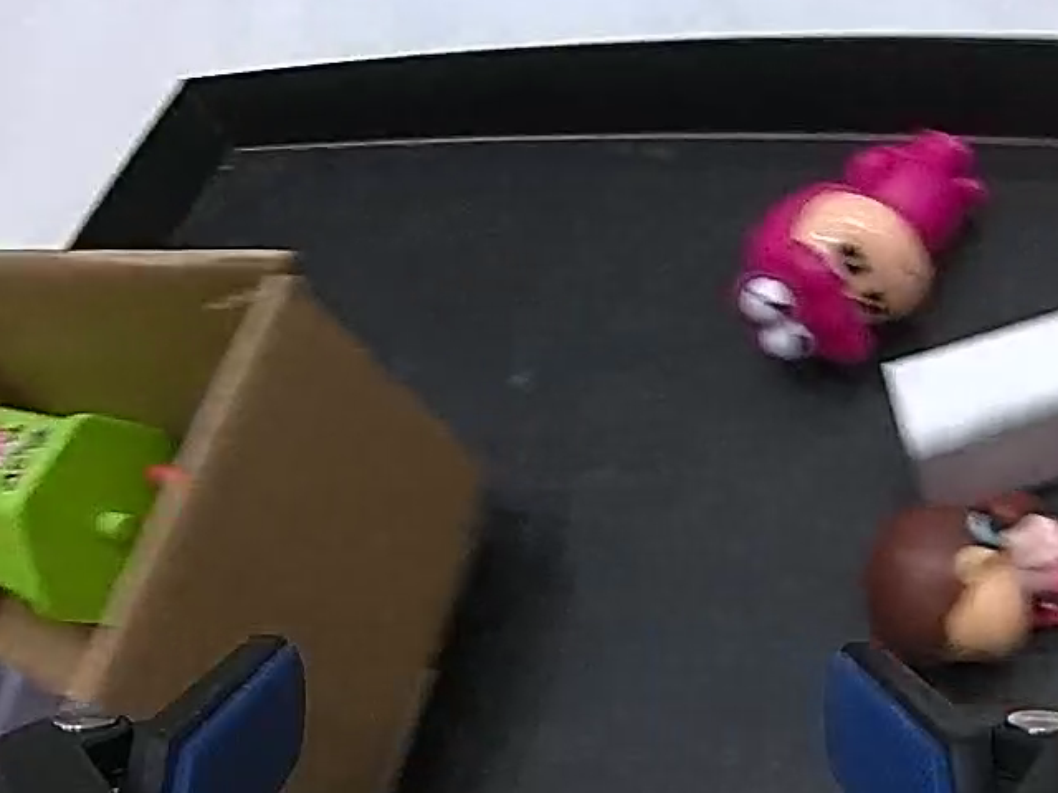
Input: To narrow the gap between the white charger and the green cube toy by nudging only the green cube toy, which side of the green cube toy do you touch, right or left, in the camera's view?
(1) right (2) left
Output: 2
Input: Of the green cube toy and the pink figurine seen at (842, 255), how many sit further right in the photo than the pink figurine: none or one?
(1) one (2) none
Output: 2
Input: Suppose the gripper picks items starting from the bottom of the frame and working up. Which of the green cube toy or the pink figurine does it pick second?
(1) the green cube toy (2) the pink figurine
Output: 2
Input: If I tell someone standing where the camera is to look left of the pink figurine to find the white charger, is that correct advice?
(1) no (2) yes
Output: 1
